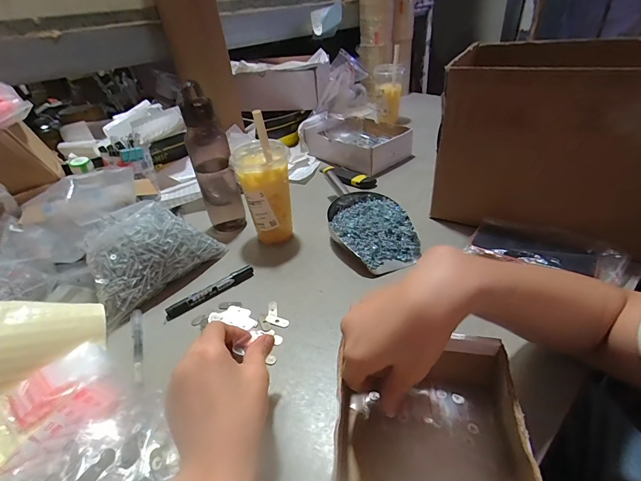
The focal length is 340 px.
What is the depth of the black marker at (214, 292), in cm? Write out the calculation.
Opposite edges: (166, 315), (253, 268)
True size across the line of sight: about 14.4 cm
Size in the image = sqrt((253 - 166)^2 + (315 - 268)^2) = 99 px
Depth = focal length * true size / size in the image = 340 * 14.4 / 99 = 49.5 cm
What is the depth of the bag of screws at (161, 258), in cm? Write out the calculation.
Opposite edges: (106, 323), (224, 244)
True size across the line of sight: about 21.8 cm
Size in the image = sqrt((224 - 106)^2 + (323 - 244)^2) = 142 px
Depth = focal length * true size / size in the image = 340 * 21.8 / 142 = 52.2 cm
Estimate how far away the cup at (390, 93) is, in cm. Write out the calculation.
Opposite edges: (390, 63), (384, 123)
True size across the line of sight: about 18.3 cm
Size in the image = sqrt((390 - 384)^2 + (123 - 63)^2) = 60 px
Depth = focal length * true size / size in the image = 340 * 18.3 / 60 = 103.7 cm
